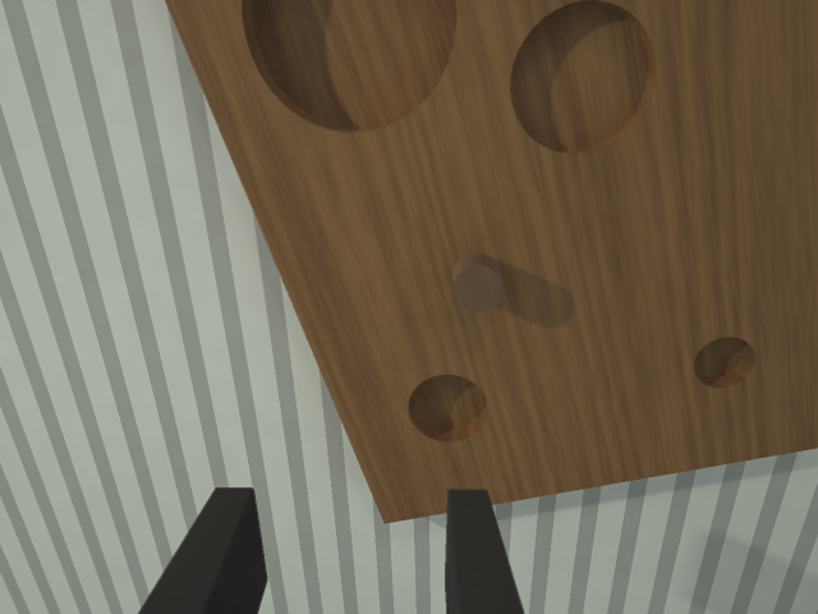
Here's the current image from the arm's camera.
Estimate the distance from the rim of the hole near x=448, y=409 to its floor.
About 0.2 inches.

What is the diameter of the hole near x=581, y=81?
About 1.0 inches.

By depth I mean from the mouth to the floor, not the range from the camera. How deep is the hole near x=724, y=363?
About 0.2 inches.

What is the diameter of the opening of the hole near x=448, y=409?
About 0.7 inches.

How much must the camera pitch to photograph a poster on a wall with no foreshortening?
About 67 deg.

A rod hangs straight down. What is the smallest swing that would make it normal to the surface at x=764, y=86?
About 0 deg.

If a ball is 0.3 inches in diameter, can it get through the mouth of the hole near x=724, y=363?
Yes.

